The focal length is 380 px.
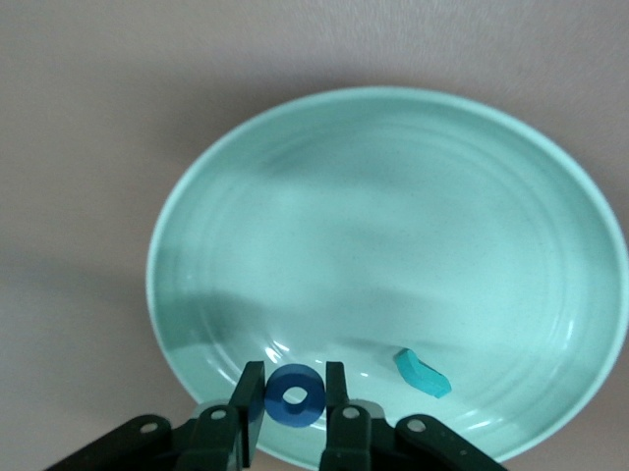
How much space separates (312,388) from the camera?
14.7 cm

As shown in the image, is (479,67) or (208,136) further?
(208,136)

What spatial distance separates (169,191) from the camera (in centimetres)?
17.4

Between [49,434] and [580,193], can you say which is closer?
[580,193]

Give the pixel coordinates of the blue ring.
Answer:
(293, 397)

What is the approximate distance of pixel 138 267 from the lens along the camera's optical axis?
0.638 ft

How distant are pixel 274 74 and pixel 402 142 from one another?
2.21 inches

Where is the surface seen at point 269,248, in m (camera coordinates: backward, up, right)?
(-0.175, -0.004, -0.022)

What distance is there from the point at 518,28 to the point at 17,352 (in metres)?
0.310

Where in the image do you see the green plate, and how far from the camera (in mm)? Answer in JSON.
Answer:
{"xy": [383, 196], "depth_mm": 158}

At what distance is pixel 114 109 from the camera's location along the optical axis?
161 millimetres

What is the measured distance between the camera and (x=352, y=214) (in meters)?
0.163

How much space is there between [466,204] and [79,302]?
0.678ft

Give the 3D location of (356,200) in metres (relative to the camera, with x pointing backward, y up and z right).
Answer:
(-0.160, 0.016, 0.016)

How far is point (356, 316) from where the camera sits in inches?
7.31

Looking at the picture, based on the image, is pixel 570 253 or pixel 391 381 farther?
pixel 391 381

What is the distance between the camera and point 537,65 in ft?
0.444

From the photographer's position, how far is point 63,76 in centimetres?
15.7

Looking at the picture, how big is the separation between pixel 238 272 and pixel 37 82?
117 millimetres
